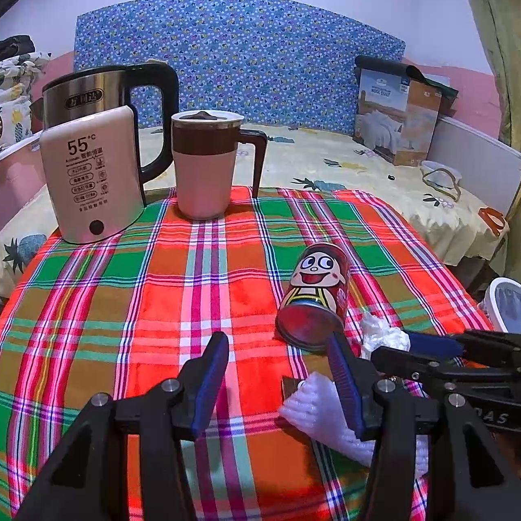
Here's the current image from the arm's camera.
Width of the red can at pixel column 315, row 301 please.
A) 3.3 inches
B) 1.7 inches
B

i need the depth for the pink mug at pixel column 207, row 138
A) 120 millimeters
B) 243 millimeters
B

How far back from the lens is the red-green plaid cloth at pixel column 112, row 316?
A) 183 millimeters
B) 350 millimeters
A

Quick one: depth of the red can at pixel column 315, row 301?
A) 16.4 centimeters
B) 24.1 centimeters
A

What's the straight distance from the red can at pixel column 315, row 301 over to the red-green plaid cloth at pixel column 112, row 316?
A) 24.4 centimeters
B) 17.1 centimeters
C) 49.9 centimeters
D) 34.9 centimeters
B

